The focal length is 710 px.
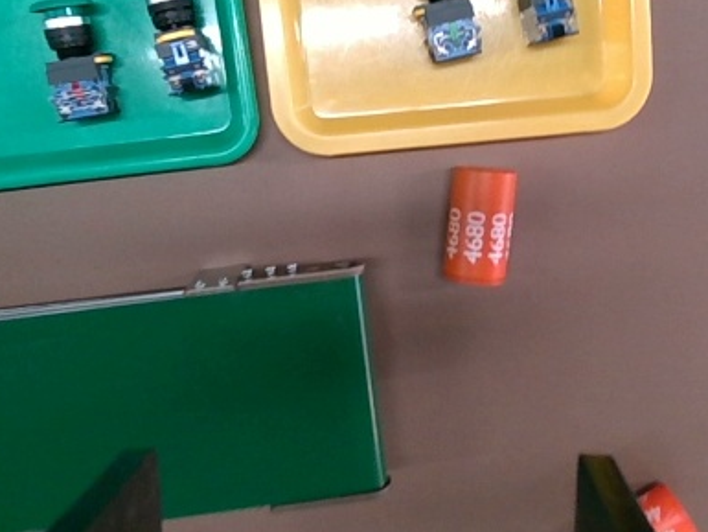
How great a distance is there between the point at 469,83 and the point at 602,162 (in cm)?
11.6

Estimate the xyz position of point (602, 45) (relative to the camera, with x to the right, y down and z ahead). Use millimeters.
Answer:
(180, -161, 493)

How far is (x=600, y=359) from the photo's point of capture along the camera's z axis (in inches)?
21.58

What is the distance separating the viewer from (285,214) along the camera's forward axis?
526 mm

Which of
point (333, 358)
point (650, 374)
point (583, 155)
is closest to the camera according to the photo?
point (333, 358)

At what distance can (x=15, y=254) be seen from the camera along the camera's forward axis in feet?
1.75

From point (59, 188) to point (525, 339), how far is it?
0.36 metres

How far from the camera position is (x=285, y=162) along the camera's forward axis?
20.37 inches

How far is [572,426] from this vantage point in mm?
560

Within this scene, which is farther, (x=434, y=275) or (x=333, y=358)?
(x=434, y=275)

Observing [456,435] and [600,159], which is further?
[456,435]

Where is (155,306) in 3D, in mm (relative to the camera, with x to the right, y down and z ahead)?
(-125, 25, 467)

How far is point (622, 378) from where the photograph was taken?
55.1 cm

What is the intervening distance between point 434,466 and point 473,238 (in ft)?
0.64

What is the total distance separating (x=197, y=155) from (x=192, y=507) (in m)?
0.23

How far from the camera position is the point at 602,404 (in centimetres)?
55.6

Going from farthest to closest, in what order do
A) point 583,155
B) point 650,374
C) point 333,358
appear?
1. point 650,374
2. point 583,155
3. point 333,358

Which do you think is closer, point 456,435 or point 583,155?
point 583,155

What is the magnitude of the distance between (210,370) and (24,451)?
130mm

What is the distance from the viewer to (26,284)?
0.54m

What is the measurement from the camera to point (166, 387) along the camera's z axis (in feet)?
1.57

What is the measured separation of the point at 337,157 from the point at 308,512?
10.99 inches

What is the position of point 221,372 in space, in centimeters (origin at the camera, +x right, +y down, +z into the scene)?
(-8.4, 6.8, 47.6)
